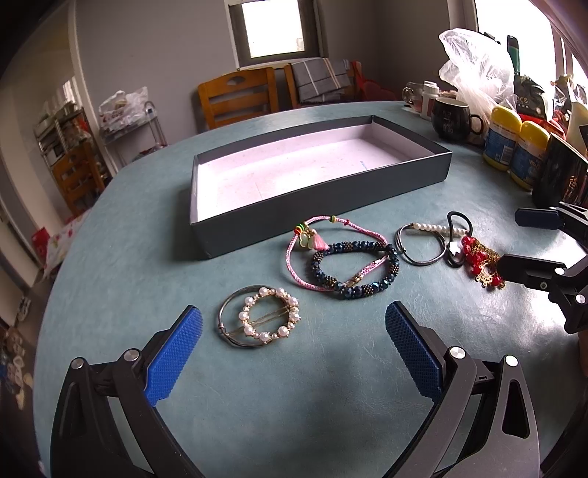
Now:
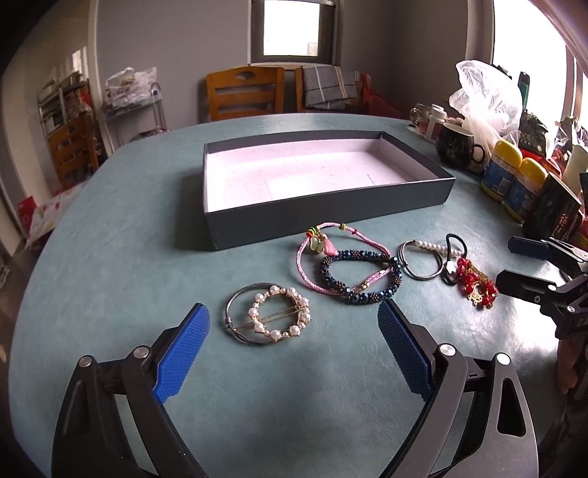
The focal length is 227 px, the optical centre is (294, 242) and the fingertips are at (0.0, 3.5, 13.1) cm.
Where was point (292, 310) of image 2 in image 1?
[283, 310]
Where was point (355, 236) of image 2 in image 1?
[347, 227]
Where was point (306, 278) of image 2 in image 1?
[296, 276]
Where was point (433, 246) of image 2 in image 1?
[434, 228]
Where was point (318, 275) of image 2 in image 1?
[309, 272]
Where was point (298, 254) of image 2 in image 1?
[287, 253]
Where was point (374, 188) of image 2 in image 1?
[365, 173]
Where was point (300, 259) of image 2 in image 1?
[289, 257]
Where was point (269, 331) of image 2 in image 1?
[259, 334]
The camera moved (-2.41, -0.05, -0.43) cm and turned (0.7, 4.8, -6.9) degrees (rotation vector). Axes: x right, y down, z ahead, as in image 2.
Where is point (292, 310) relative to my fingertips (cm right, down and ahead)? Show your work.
Same point in image 1: (283, 310)
Lens distortion: small
With the camera's turn undone = (283, 310) rotated by (-0.7, -4.8, 6.9) degrees = (255, 311)
Parallax in x = 255 - 292 = -37 px
Pixels from centre = 255 - 294 = -39 px
Depth = (focal length * move right - pixels from centre * move ahead) / parallax = (227 * (-2.41) - (-39) * (-0.43)) / (-37) = (-547.07 - 16.77) / (-37) = -563.84 / (-37) = 15.2 cm
Right of the camera ≈ -0.1 cm
Down from the camera ≈ 4.7 cm
From the fingertips = (right, down, depth) - fingertips = (-0.1, 4.7, 15.2) - (0.0, 3.5, 13.1) = (-0.1, 1.2, 2.1) cm
Would closing now pinch that exact spot? no
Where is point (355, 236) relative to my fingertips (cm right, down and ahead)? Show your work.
Same point in image 1: (347, 227)
Lens distortion: small
With the camera's turn undone = (347, 227) rotated by (-0.7, -4.8, 6.9) degrees = (329, 235)
Parallax in x = 329 - 355 = -26 px
Pixels from centre = 329 - 294 = 35 px
Depth = (focal length * move right - pixels from centre * move ahead) / parallax = (227 * (-2.41) - 35 * (-0.43)) / (-26) = (-547.07 - (-15.05)) / (-26) = -532.02 / (-26) = 20.5 cm
Right of the camera = (x - centre x) * depth / focal length = (355 - 294) * 20.5 / 227 = 5.5 cm
Down from the camera = (y - centre y) * depth / focal length = (236 - 242) * 20.5 / 227 = -0.5 cm
From the fingertips = (right, down, depth) - fingertips = (5.5, -0.5, 20.5) - (0.0, 3.5, 13.1) = (5.5, -4.0, 7.4) cm
Would closing now pinch that exact spot? no
